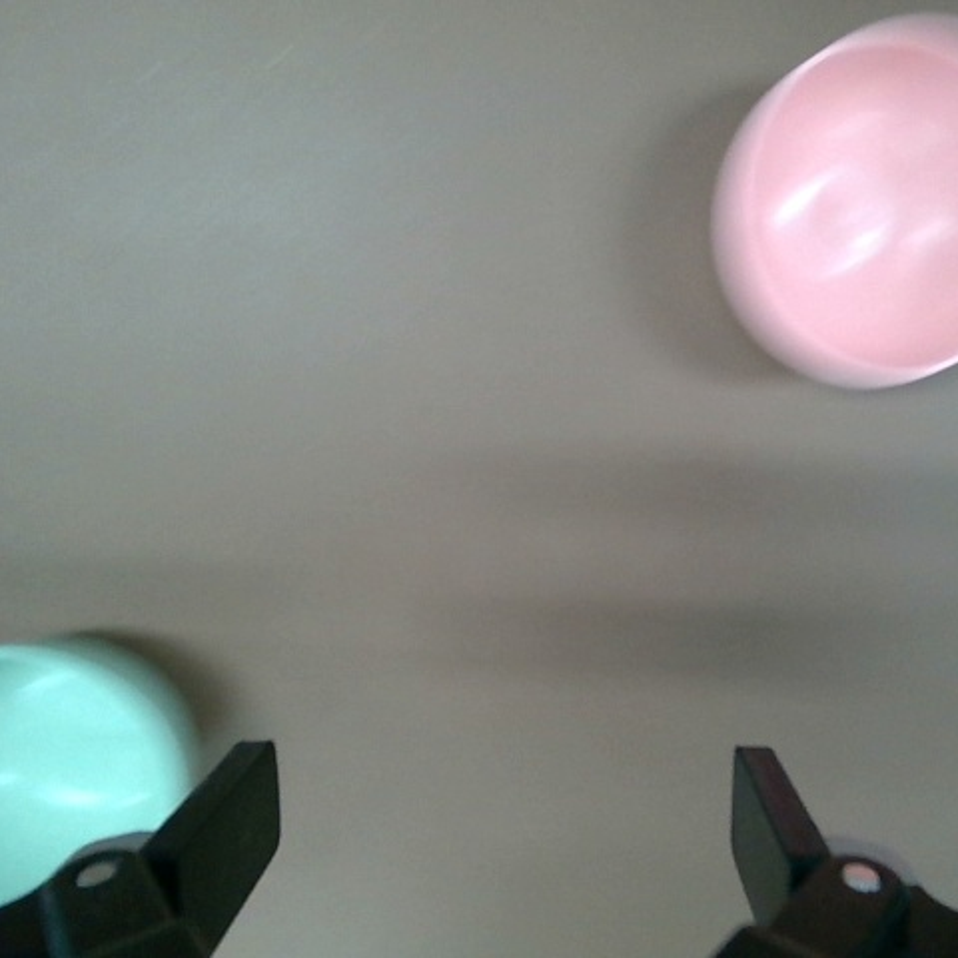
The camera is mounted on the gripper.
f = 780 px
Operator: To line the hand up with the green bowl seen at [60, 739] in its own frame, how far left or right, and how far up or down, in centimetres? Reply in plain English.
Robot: Go 24.2 centimeters left and 9.6 centimeters down.
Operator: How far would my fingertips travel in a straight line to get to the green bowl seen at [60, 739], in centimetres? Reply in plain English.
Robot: roughly 33.8 centimeters
